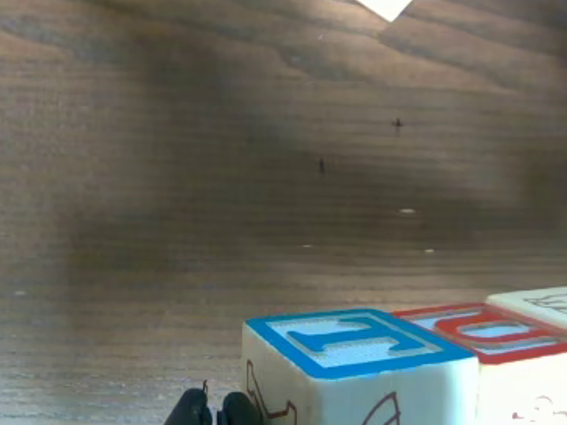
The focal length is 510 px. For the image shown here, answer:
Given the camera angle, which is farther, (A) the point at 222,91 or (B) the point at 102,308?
(A) the point at 222,91

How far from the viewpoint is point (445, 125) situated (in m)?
0.219

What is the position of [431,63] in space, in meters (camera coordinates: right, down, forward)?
(0.061, -0.062, 0.223)

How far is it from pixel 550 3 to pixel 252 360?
235 millimetres

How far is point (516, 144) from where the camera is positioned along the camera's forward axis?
228 mm

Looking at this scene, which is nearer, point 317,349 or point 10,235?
point 317,349

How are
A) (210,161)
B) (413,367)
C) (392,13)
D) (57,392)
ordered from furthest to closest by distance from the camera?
(392,13) > (210,161) > (57,392) > (413,367)

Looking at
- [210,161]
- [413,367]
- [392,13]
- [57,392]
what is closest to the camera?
[413,367]

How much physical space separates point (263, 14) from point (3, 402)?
16.9cm

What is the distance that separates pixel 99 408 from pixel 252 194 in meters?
0.091

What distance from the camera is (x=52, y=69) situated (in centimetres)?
17.5

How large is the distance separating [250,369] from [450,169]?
151 millimetres

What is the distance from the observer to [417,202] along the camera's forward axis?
20.9cm

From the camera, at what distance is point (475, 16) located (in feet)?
0.771

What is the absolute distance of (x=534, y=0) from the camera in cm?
24.7

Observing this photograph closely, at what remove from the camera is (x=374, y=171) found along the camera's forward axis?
0.674ft

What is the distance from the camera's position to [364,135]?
207mm

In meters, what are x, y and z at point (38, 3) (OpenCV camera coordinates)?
(-0.089, -0.076, 0.177)

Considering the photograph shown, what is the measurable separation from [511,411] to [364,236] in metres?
0.116

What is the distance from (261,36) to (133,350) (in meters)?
0.128

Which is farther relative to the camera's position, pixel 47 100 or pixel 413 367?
pixel 47 100

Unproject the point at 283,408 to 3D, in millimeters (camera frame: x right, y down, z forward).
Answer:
(0, 31, 79)

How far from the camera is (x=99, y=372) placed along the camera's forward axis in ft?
0.526
